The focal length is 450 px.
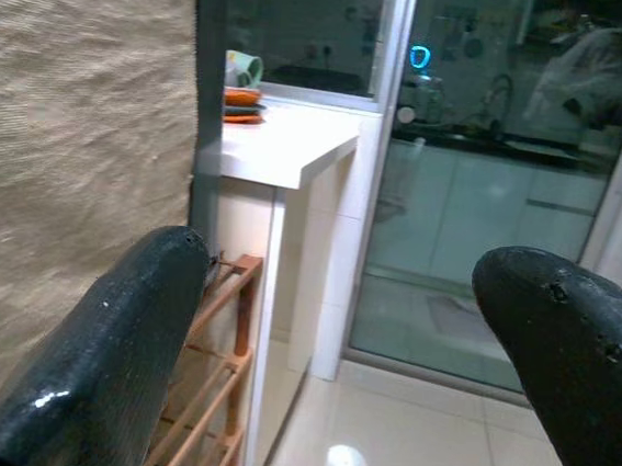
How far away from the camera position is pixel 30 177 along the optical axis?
0.848 feet

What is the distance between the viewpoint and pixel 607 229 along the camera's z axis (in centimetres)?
104.3

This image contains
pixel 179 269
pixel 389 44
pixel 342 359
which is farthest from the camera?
pixel 342 359

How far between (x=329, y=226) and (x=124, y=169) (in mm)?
800

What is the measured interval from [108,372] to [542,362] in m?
0.073

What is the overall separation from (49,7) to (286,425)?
3.437ft

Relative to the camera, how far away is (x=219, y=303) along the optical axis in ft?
1.839

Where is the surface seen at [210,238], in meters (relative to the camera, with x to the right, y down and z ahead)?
(-0.127, 0.007, 0.544)

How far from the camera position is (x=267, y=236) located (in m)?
0.692

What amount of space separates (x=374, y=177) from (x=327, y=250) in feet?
0.736

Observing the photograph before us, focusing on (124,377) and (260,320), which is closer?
(124,377)

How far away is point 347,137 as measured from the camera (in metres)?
0.947

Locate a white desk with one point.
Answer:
(285, 145)

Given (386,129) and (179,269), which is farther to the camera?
(386,129)

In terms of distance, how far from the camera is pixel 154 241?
8.4 centimetres

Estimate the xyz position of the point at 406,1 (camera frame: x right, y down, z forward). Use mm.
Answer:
(222, -539, 999)

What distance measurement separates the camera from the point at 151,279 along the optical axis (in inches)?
2.88

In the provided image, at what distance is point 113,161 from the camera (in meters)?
0.328
